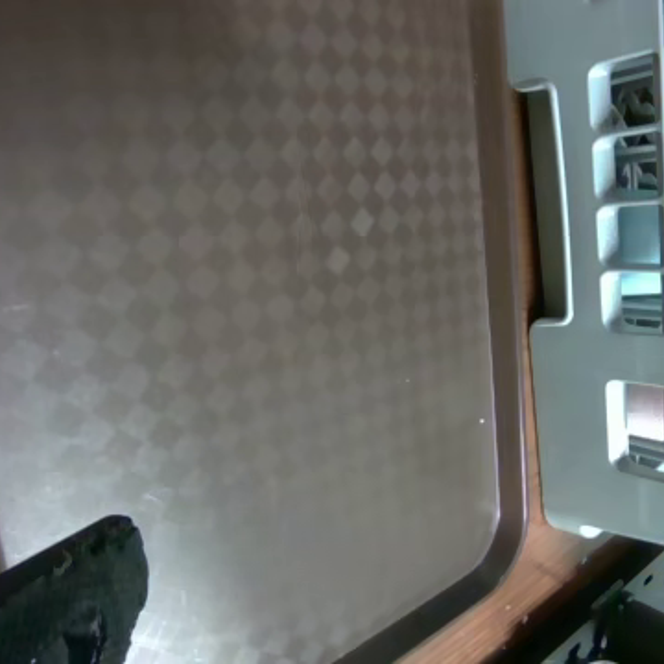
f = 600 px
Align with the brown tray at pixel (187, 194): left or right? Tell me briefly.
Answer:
Left.
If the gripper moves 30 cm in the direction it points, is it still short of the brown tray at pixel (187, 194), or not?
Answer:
No.
